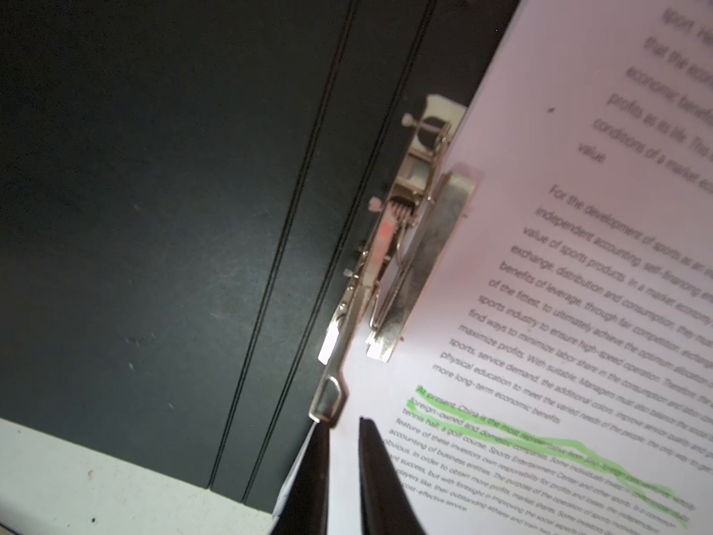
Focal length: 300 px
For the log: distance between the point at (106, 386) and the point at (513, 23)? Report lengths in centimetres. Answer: 21cm
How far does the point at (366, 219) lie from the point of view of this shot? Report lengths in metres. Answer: 0.11m
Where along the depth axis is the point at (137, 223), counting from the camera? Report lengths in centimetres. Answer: 11cm
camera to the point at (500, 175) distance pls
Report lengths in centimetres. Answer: 10cm
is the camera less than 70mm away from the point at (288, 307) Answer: No
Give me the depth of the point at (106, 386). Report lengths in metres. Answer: 0.14m
